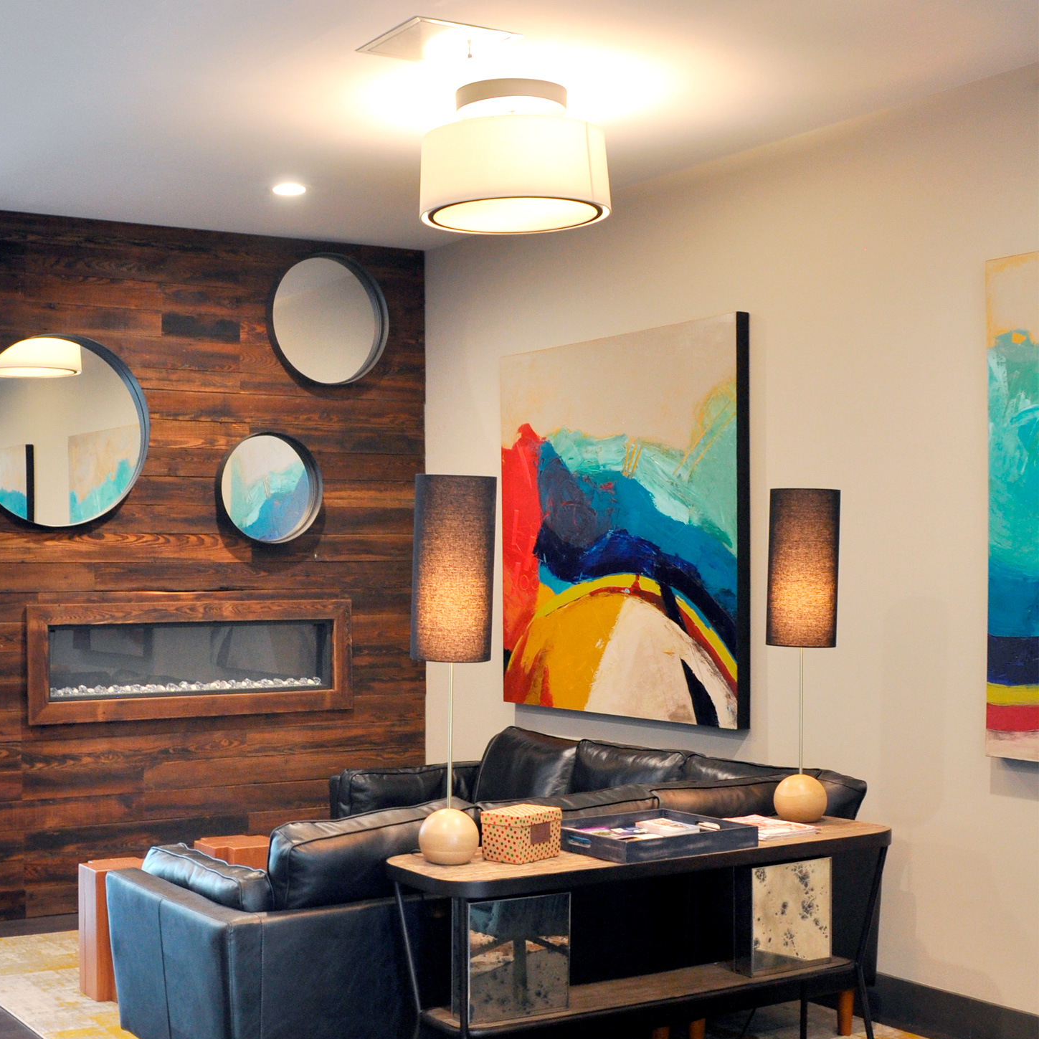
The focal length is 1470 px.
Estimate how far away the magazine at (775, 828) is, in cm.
412.9
